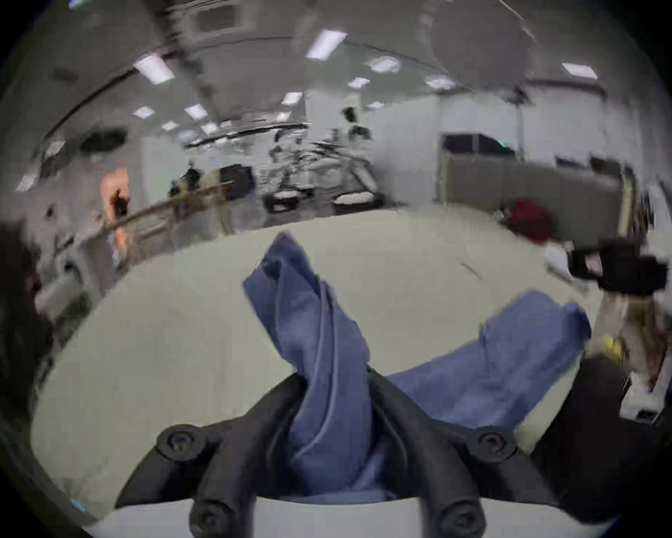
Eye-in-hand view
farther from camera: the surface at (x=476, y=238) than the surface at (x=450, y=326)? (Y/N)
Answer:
Y
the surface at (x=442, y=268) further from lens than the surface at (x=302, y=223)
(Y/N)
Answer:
N
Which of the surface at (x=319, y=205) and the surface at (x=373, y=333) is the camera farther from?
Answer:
the surface at (x=319, y=205)
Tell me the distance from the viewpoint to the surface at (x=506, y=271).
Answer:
about 17.5 inches
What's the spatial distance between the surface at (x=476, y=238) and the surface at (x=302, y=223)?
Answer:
about 31.7 inches
